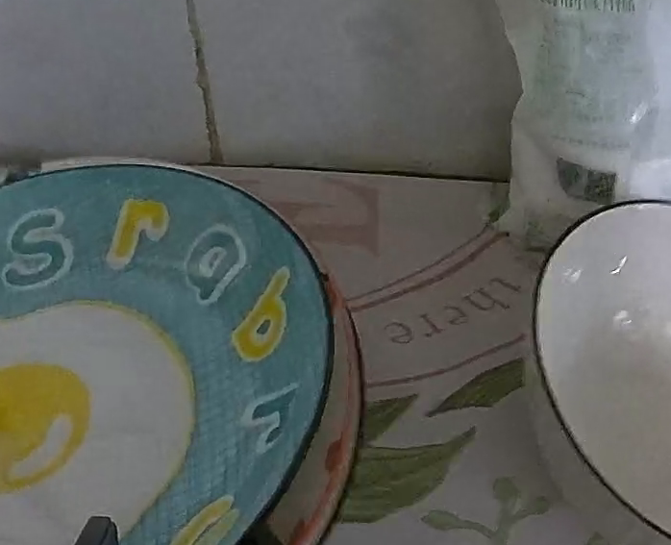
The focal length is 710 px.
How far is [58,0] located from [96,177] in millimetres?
101

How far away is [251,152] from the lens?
0.324 meters

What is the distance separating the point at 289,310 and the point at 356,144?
0.515 ft

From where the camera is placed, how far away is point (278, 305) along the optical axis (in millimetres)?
183

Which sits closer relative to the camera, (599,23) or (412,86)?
(599,23)

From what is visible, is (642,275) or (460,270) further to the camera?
(460,270)

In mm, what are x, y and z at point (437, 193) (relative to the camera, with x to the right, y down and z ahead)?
(46, -35, 313)

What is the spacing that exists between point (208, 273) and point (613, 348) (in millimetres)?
132

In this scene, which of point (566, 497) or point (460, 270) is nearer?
point (566, 497)

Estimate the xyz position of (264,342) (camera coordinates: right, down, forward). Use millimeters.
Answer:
(-18, 18, 180)

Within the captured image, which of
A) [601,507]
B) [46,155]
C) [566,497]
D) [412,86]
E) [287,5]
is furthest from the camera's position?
[46,155]

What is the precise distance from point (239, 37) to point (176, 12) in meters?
0.028

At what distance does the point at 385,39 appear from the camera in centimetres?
27.9

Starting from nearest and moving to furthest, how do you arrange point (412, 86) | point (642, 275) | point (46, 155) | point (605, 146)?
point (642, 275) < point (605, 146) < point (412, 86) < point (46, 155)

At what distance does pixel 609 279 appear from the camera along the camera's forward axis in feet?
0.716

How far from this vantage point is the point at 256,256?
0.638 ft

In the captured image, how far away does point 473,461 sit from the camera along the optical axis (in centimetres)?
22.7

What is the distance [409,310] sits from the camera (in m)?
0.269

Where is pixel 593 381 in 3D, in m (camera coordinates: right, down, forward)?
(0.085, 0.032, 0.219)

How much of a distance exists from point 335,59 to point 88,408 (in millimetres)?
175

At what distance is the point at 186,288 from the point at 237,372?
0.120 ft

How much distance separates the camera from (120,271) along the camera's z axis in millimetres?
213

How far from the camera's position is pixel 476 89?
0.292m
